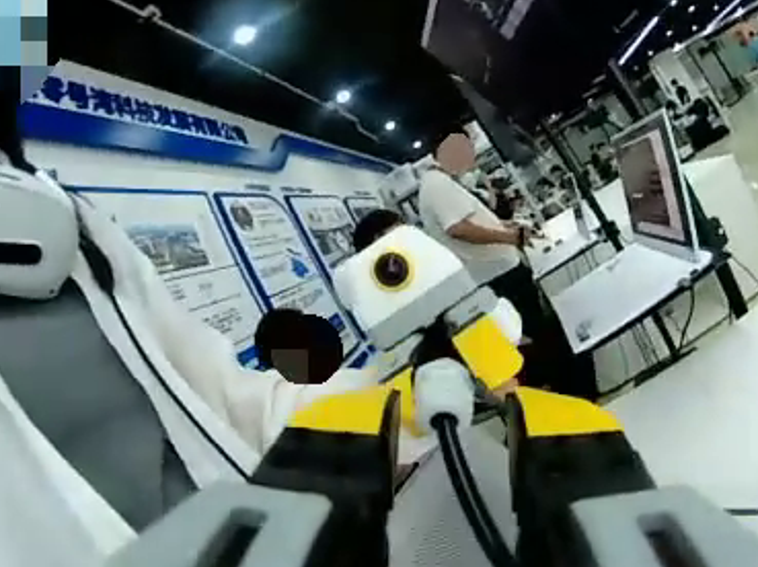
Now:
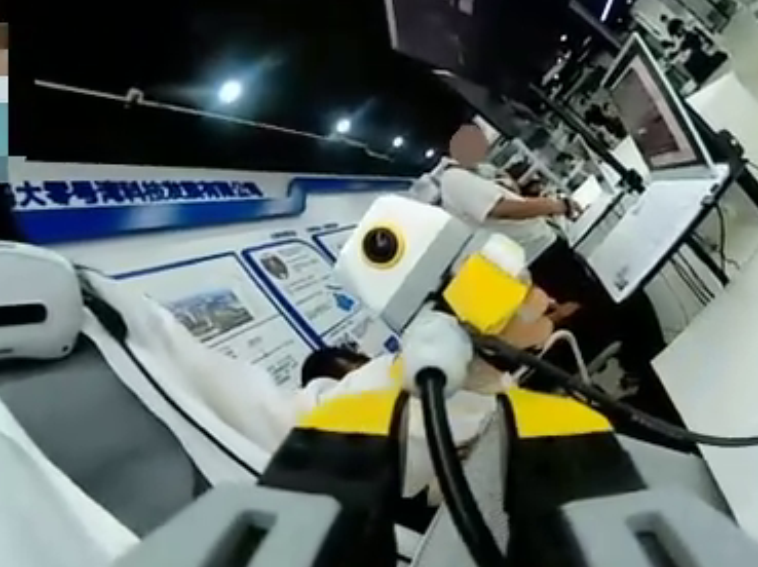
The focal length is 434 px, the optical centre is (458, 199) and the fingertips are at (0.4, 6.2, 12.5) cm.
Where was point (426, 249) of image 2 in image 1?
[432, 286]
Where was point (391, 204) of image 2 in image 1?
[407, 233]
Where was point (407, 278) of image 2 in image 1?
[407, 306]
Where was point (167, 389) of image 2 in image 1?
[146, 348]
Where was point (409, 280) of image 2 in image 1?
[409, 308]
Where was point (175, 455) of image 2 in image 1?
[146, 417]
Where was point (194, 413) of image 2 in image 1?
[167, 376]
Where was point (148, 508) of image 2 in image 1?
[121, 475]
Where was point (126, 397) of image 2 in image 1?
[105, 352]
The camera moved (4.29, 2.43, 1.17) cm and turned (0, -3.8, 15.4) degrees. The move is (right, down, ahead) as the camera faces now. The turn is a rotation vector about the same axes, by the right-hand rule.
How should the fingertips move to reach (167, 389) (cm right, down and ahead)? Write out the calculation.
Match in image 1: (146, 348)
Lens distortion: too large to triangulate
Estimated depth ~ 24.2 cm
Right of the camera ~ -21.3 cm
Down from the camera ~ 13.9 cm
Offset = (right, down, depth) - fingertips = (-21.3, 13.9, 24.2) - (0.4, 6.2, 12.5) = (-21.7, 7.7, 11.7) cm
Would closing now pinch that exact spot? no
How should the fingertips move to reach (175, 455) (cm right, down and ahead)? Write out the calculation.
Match in image 1: (146, 417)
Lens distortion: too large to triangulate
Estimated depth ~ 20.3 cm
Right of the camera ~ -18.6 cm
Down from the camera ~ 16.9 cm
Offset = (right, down, depth) - fingertips = (-18.6, 16.9, 20.3) - (0.4, 6.2, 12.5) = (-19.0, 10.7, 7.8) cm
Would closing now pinch that exact spot? no
